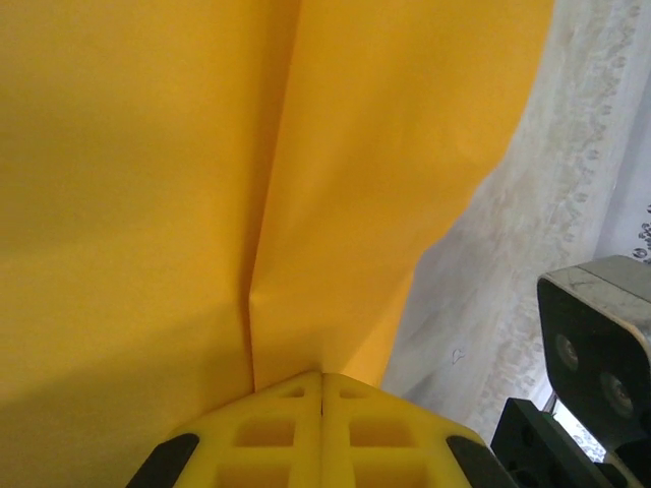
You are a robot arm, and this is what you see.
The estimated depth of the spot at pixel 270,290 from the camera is 2.9 inches.
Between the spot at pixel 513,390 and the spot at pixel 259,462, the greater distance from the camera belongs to the spot at pixel 513,390.
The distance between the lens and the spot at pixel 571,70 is 7.8 inches.
